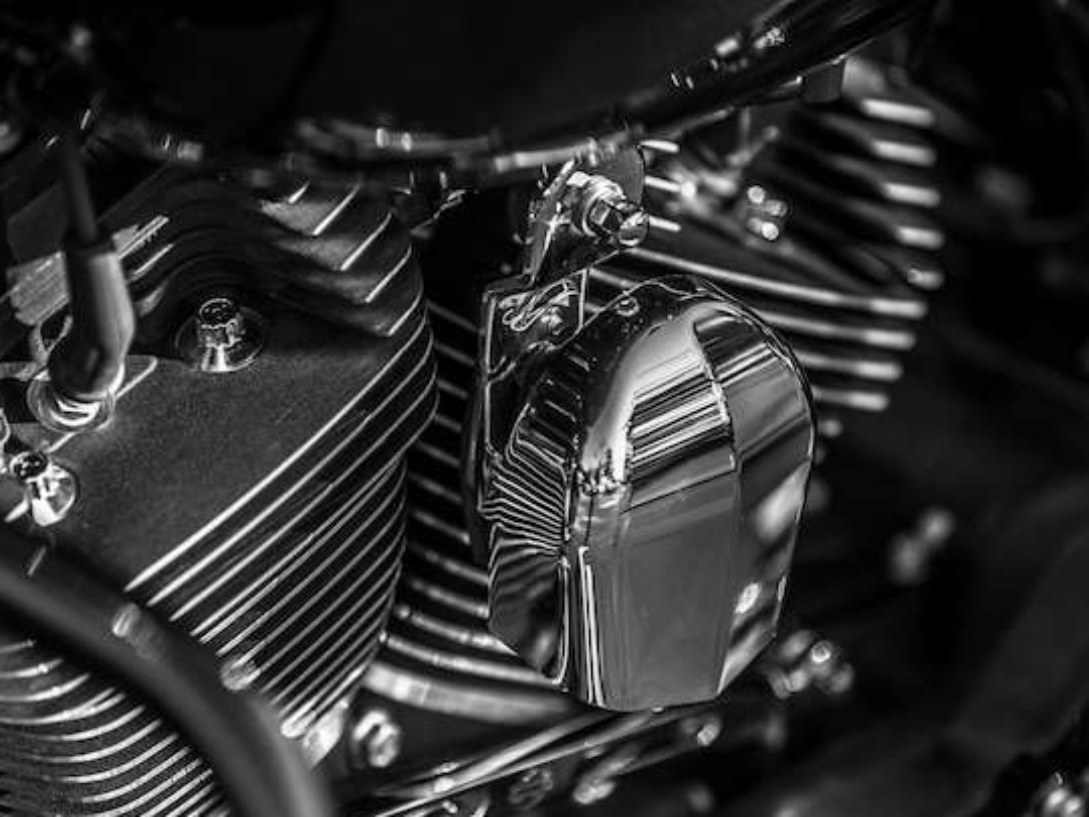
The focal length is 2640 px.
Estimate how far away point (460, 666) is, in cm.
85.5
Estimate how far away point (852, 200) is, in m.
0.926
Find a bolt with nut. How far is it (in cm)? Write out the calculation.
Position in the image: (45, 487)
Edge pixels: (23, 452), (65, 515)
Apparent span = sqrt((65 - 23)^2 + (515 - 452)^2) = 76 px
Real span ≈ 2.0 cm
Distance from the camera = focal length * real span / apparent span = 2640 * 2.0 / 76 = 69.5 cm
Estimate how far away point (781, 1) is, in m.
0.719
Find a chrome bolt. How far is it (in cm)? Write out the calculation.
Position in the image: (222, 335)
Edge pixels: (180, 347), (263, 325)
Apparent span = sqrt((263 - 180)^2 + (347 - 325)^2) = 86 px
Real span ≈ 2.4 cm
Distance from the camera = focal length * real span / apparent span = 2640 * 2.4 / 86 = 73.7 cm
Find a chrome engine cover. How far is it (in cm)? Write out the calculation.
Position in the image: (642, 495)
Edge pixels: (614, 709), (678, 277)
Apparent span = sqrt((678 - 614)^2 + (709 - 277)^2) = 437 px
Real span ≈ 12.5 cm
Distance from the camera = focal length * real span / apparent span = 2640 * 12.5 / 437 = 75.5 cm
